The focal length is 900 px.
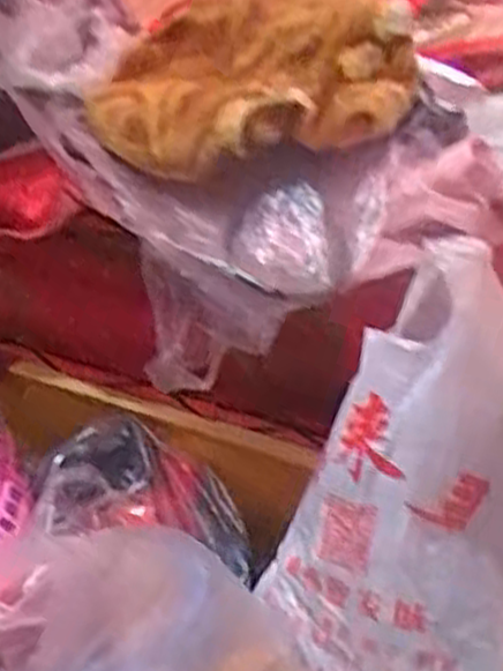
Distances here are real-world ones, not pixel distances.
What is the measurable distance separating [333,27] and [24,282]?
0.346 m

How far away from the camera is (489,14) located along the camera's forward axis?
1114 millimetres

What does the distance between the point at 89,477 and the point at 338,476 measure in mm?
240

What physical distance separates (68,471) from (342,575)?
0.266 meters

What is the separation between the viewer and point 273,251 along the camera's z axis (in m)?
0.650

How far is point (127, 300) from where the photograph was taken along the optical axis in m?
0.764

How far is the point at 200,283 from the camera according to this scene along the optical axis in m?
0.649

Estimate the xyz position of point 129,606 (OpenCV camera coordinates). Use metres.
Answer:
(-0.077, 0.170, 0.556)

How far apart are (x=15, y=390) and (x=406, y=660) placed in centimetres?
50.5

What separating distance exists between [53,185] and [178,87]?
0.134 m

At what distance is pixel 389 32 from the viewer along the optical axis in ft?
2.328

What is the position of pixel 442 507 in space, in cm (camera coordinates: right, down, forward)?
(11.8, 10.6, 55.1)

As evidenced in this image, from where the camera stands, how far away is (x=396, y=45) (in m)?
0.710

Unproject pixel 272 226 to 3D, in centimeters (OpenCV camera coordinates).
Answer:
(1.5, -7.7, 65.3)

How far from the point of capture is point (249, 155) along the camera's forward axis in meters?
0.659

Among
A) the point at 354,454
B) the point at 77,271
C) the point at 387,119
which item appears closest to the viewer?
the point at 354,454

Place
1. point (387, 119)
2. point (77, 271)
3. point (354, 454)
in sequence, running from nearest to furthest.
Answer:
point (354, 454) < point (387, 119) < point (77, 271)

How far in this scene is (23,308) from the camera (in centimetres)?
84.4

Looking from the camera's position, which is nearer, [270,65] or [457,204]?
[457,204]

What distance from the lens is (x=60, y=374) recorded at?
857 mm

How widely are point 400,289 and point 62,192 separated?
298 millimetres

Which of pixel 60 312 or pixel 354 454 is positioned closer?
pixel 354 454

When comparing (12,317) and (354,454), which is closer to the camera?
(354,454)
